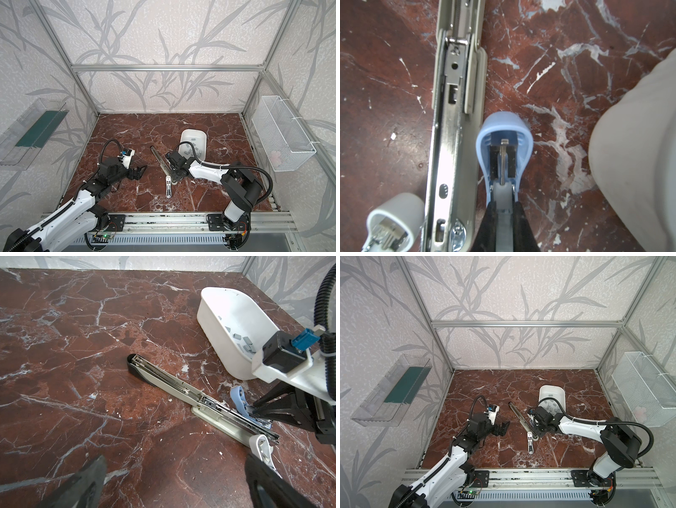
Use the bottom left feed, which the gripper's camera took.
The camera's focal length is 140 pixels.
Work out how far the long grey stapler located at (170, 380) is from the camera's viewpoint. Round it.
~0.24m.
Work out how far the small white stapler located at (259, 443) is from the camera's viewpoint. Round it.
~0.21m.
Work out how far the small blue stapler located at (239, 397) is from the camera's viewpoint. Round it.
~0.23m.
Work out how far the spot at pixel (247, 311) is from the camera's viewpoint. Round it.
~0.38m.
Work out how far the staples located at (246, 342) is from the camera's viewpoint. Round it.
~0.38m.
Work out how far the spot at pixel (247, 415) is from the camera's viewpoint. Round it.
~0.24m.
